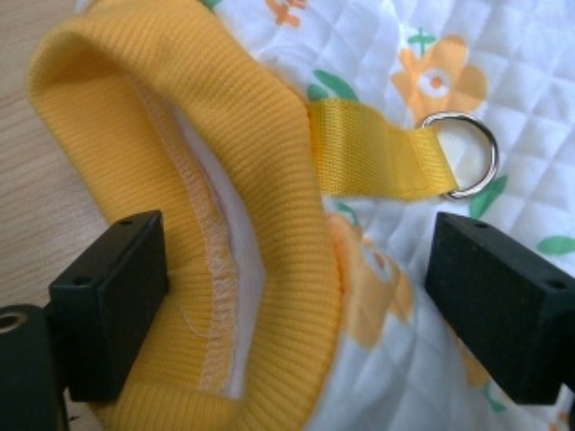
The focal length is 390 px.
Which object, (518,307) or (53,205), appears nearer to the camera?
(518,307)

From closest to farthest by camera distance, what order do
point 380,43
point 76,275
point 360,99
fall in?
point 76,275 < point 360,99 < point 380,43

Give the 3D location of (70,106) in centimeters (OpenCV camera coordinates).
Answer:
(-5.5, -2.8, 9.6)

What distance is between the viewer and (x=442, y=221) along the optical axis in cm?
8.4

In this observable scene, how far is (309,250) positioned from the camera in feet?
0.223

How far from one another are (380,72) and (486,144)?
0.119ft

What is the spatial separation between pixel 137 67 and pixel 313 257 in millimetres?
55

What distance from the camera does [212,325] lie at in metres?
0.085

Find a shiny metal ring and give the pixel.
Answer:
(491, 151)

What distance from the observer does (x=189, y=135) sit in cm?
9.6

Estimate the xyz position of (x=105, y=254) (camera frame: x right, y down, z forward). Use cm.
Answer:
(-3.3, 0.7, 6.8)

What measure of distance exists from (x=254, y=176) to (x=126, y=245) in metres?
0.028

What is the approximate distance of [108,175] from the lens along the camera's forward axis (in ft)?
0.321

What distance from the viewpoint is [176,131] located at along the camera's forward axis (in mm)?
98

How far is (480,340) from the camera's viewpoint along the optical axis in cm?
7.4

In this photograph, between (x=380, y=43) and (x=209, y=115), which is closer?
(x=209, y=115)

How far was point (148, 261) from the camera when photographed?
0.078 meters
